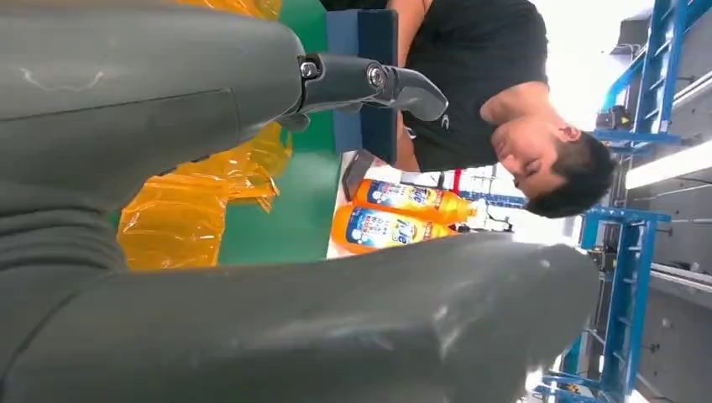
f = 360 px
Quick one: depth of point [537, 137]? 0.733 metres
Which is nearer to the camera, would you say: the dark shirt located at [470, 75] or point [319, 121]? point [319, 121]
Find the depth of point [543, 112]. 0.736 metres
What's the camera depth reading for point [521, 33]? 0.688 metres
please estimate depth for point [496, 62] 0.714 metres
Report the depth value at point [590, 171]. 0.712 metres
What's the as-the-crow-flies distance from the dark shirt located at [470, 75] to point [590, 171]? 0.307 metres
